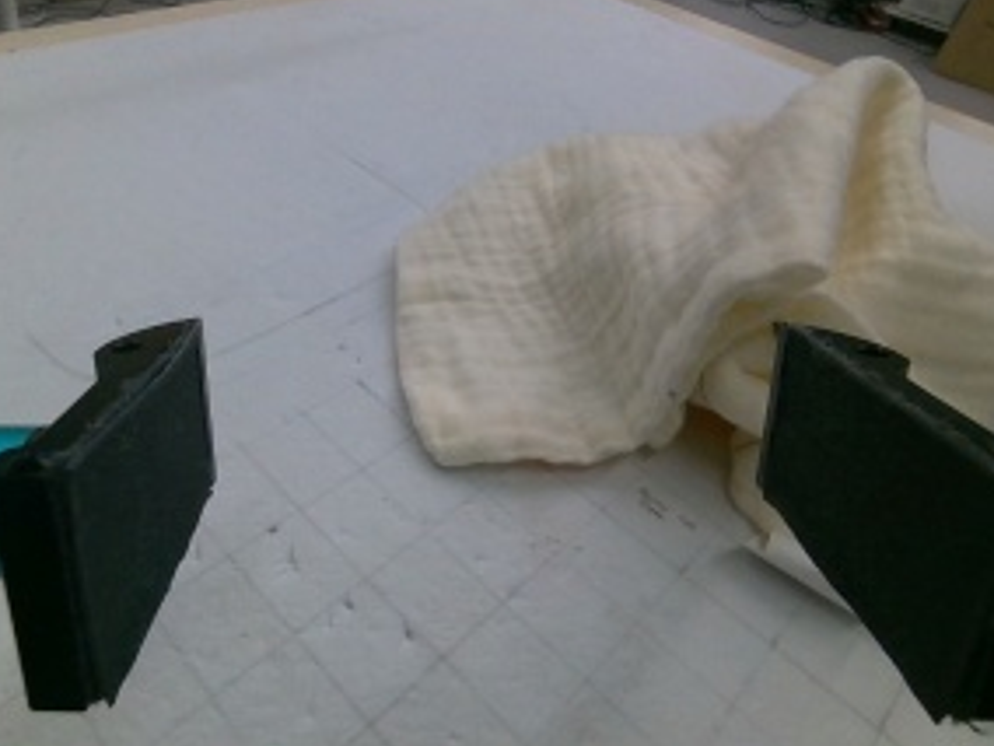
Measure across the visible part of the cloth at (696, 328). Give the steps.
Real size ≈ 15.2 cm
Edge pixels: (412, 407), (992, 246)
Size in the image = √((992 - 412)² + (407 - 246)²) = 602 px
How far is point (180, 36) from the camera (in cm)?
39.2
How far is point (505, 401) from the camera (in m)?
0.22
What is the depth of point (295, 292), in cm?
24.3
